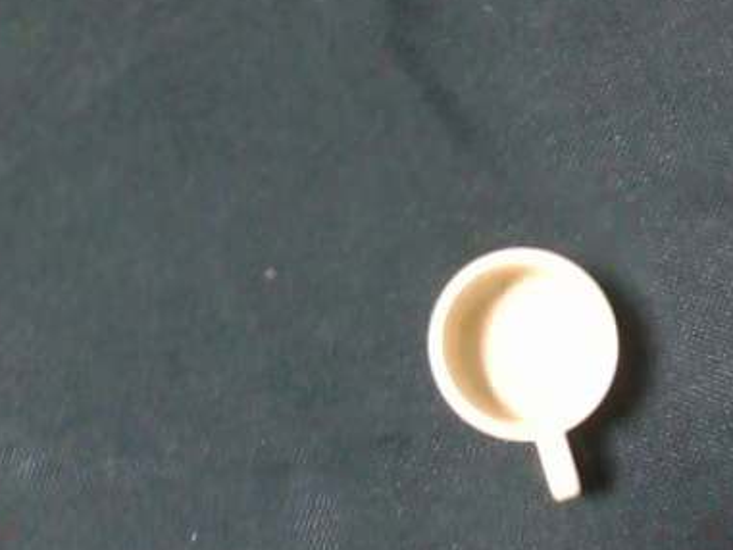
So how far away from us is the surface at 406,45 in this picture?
394 mm.
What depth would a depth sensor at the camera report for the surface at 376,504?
381 mm.
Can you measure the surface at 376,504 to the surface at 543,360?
72 mm.
